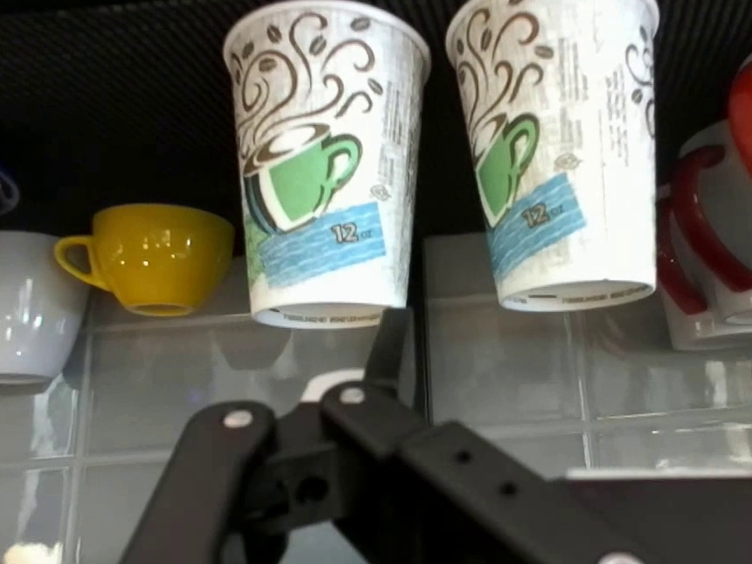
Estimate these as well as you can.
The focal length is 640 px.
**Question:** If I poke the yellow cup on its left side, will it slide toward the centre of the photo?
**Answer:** yes

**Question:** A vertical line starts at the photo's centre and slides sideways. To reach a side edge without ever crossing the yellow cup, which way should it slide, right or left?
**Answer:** right

